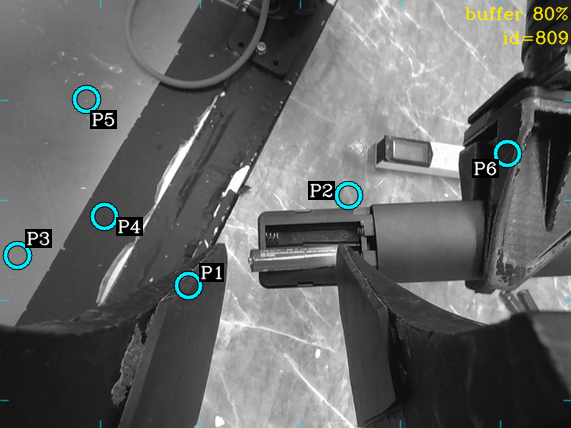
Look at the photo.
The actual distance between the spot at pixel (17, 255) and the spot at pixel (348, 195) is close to 30.9 cm.
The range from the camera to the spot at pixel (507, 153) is 15.3 cm.
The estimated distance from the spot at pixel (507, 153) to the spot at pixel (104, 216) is 31.3 cm.
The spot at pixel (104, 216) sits 31.7 cm from the camera.
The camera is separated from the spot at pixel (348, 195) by 36.9 cm.
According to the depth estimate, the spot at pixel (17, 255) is 29.9 cm from the camera.
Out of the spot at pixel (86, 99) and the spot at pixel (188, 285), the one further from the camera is the spot at pixel (86, 99).
